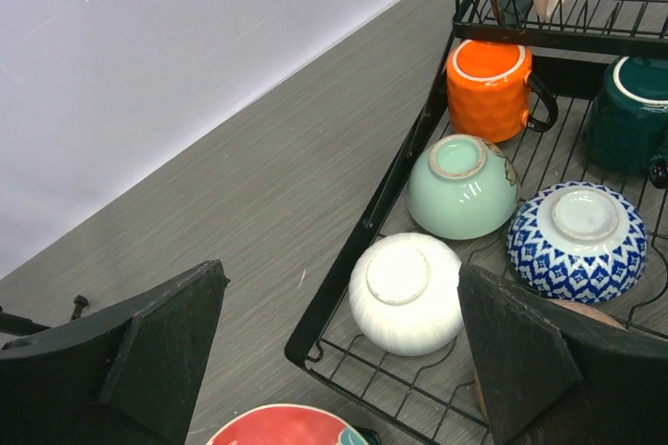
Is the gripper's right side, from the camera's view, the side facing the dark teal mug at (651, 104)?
yes
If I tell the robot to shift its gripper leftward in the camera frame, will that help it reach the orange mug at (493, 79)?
no
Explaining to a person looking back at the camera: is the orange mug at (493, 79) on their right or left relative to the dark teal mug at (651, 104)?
right
